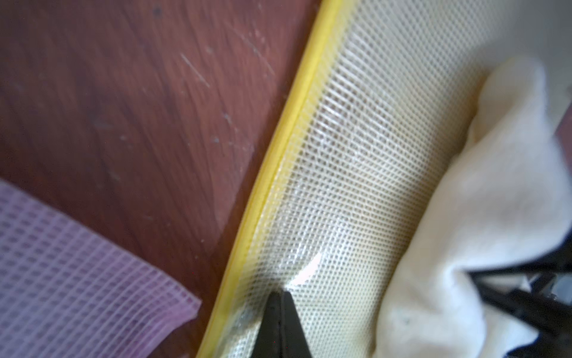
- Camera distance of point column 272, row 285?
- 9.0 cm
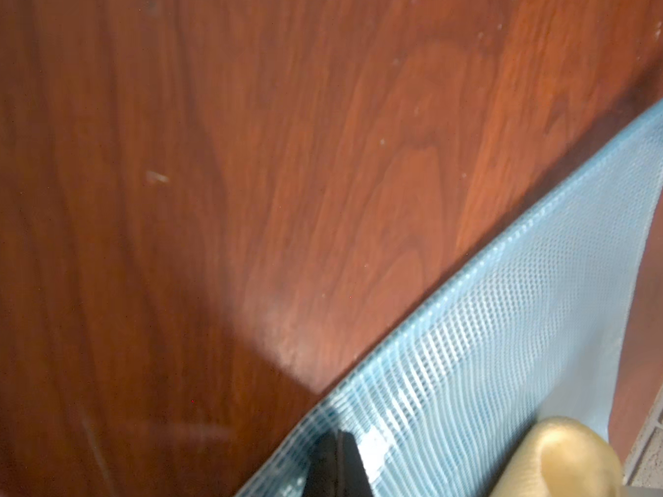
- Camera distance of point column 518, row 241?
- 11.6 cm
